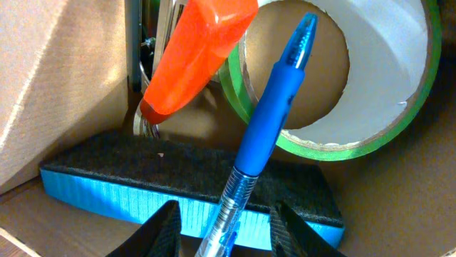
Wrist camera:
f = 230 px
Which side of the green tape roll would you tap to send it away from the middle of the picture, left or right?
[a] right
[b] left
[b]
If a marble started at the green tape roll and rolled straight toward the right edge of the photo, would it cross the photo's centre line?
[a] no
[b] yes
[a]
